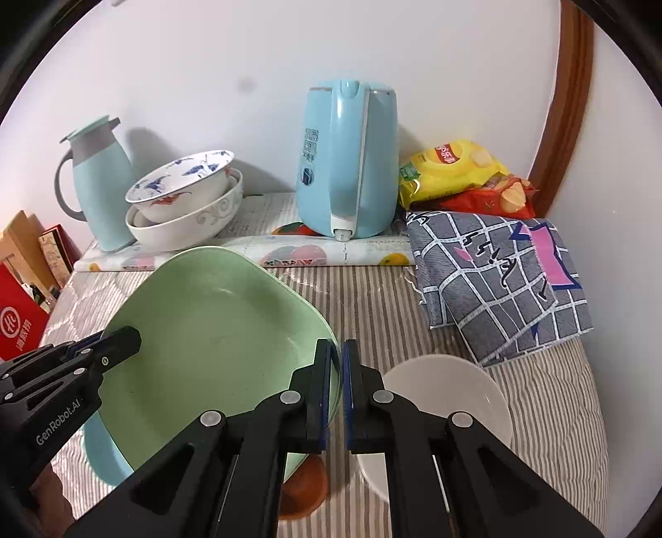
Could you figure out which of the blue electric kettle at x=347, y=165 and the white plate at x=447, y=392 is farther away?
The blue electric kettle.
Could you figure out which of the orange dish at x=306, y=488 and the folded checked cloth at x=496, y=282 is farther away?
The folded checked cloth.
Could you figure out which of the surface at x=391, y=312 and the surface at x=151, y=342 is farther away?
The surface at x=391, y=312.
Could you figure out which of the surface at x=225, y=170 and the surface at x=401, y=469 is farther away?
The surface at x=225, y=170.
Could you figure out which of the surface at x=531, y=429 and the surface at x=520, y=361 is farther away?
The surface at x=520, y=361.
